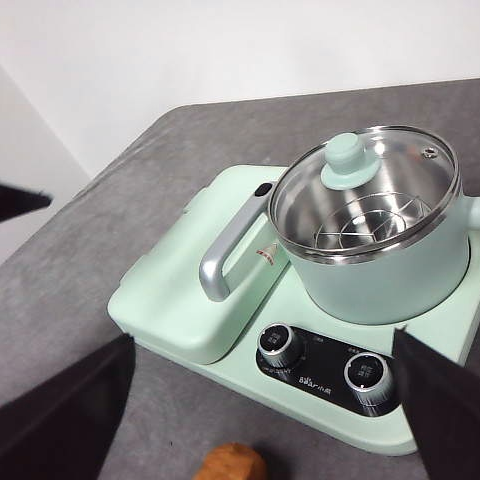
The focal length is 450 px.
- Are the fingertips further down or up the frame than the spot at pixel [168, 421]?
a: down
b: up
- b
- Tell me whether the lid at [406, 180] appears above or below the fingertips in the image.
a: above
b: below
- a
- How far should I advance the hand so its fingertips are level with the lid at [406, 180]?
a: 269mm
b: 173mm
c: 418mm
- a
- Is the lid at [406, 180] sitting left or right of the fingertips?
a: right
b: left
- a
